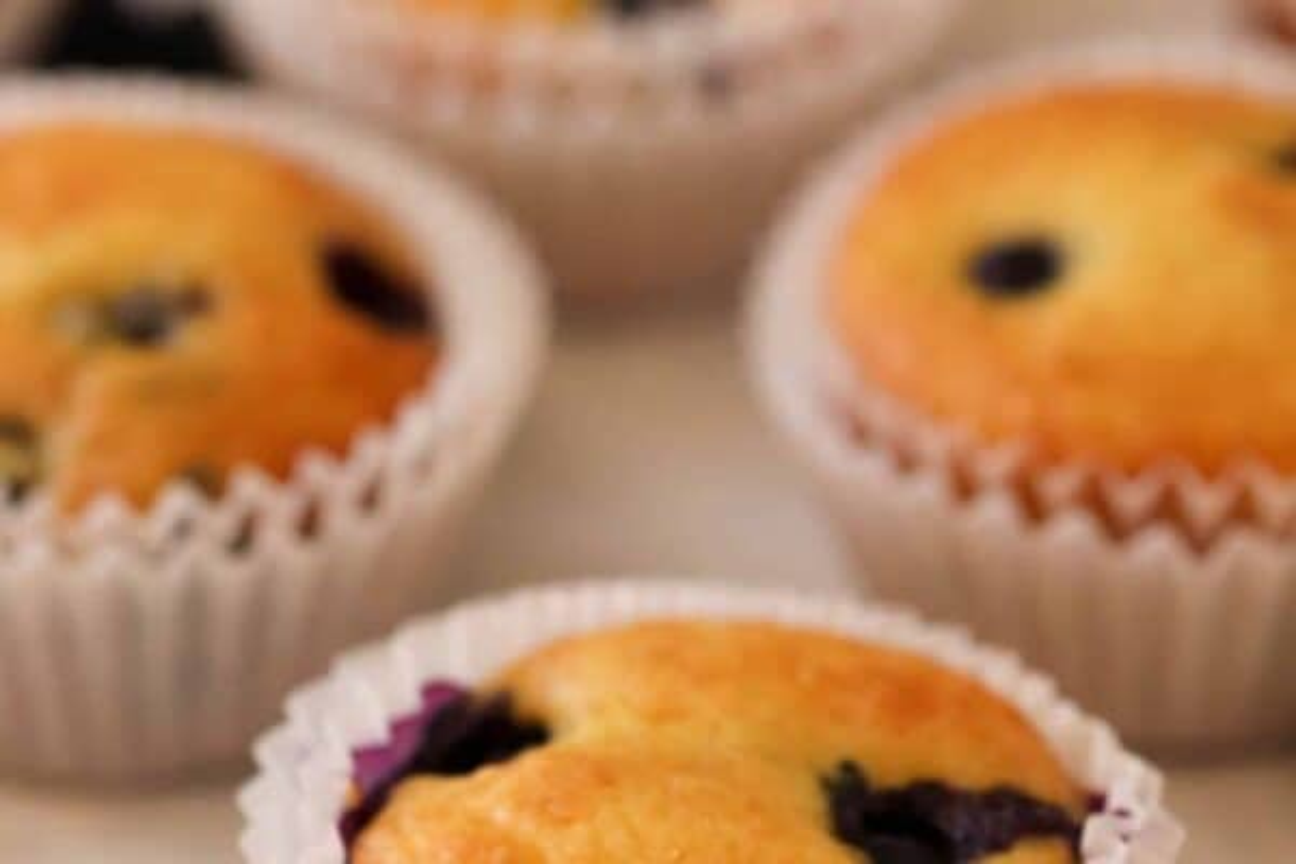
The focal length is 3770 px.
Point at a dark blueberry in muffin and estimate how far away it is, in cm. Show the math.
Position in the image: (439, 746)
Edges: (342, 819), (513, 709)
Size in the image = √((513 - 342)² + (819 - 709)²) = 203 px
Physical size ≈ 1.5 cm
Distance from the camera = focal length · physical size / size in the image = 3770 · 1.5 / 203 = 27.9 cm
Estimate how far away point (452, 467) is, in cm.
32.5
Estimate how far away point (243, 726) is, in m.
0.318
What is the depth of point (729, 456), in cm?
35.7
